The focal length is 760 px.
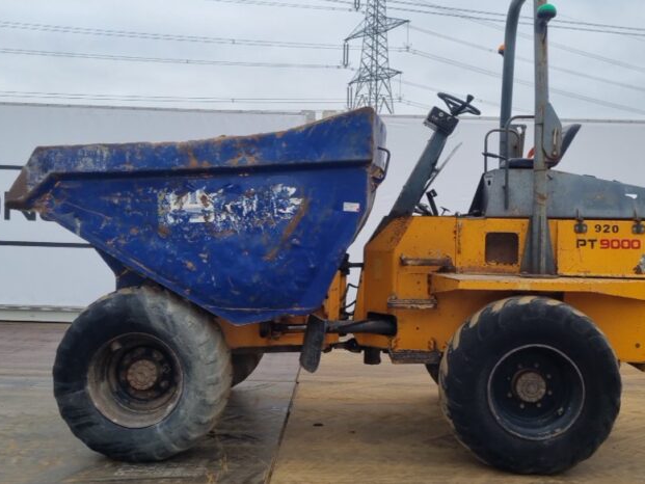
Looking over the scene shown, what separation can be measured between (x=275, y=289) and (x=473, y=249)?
4.80 ft

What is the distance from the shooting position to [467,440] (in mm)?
4876

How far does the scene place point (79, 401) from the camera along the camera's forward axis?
5.13 metres

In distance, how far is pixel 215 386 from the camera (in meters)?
5.10

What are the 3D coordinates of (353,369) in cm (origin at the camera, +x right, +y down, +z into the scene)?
(37, 152, 903)

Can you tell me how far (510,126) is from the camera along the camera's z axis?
6.08 metres

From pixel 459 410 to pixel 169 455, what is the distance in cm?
194

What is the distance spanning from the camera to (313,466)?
508 cm

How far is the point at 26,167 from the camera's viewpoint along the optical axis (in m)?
5.17

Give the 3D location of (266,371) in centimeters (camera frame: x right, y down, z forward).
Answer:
(-64, 148, 870)

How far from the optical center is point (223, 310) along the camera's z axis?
5.20 m

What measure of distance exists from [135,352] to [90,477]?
875 millimetres

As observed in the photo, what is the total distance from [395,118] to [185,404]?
731cm

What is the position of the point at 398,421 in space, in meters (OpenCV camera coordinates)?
(0.64, 1.51, 6.38)

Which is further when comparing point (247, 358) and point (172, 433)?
point (247, 358)

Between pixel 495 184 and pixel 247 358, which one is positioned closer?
pixel 495 184

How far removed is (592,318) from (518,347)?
30.2 inches

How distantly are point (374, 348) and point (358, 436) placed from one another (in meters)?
0.70

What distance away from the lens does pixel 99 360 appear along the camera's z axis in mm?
5234

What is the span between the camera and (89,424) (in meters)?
5.11
